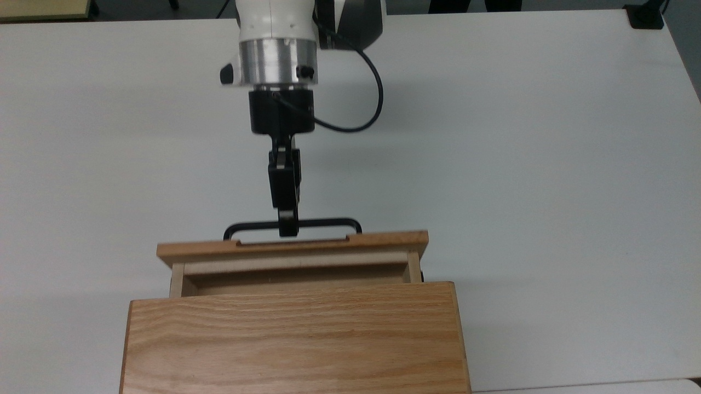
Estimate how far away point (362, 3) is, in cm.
59.7
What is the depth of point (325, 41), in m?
0.63
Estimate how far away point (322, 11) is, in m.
0.60
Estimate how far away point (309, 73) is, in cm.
54.9
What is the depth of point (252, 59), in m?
0.53
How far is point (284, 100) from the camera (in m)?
0.54
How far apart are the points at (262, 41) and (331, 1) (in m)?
0.12
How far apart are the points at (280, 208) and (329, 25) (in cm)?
23.8
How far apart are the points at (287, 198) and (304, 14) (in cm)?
20.6
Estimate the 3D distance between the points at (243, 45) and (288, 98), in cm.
7.8
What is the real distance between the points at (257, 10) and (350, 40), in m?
0.14
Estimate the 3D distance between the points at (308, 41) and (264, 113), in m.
0.09
